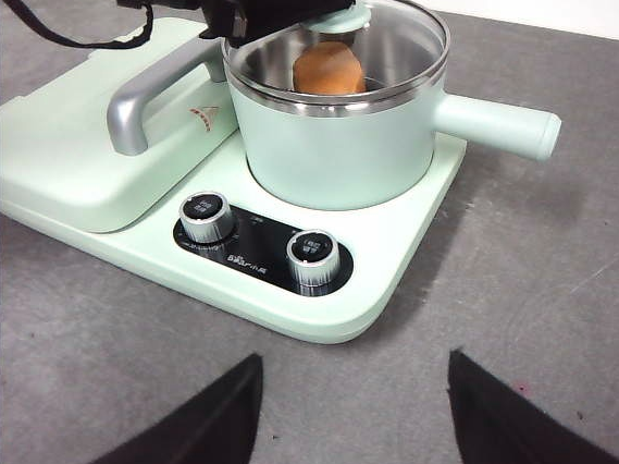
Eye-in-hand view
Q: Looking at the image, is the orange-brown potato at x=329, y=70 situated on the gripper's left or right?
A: Left
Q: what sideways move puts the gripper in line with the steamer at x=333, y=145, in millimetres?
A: Left 13 mm
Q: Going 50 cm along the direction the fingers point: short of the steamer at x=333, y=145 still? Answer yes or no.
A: No
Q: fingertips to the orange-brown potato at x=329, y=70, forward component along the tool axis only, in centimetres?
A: 25.3 cm
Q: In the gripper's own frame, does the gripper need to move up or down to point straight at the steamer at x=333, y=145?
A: Up
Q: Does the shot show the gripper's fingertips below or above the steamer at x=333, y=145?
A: Below
